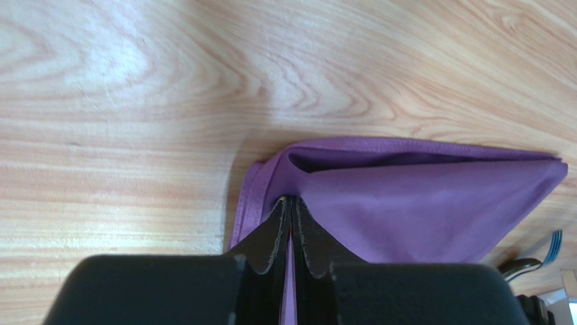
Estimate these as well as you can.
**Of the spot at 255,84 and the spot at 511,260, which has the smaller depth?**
The spot at 255,84 is closest.

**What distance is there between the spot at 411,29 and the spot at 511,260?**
I get 36.0 centimeters.

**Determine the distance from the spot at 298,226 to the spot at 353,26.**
Straight line: 8.4 centimeters.

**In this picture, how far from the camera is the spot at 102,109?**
About 11.6 centimeters from the camera.

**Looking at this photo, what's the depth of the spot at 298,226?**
Somewhere near 10.2 centimeters.

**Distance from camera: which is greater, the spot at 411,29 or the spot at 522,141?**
It would be the spot at 522,141.

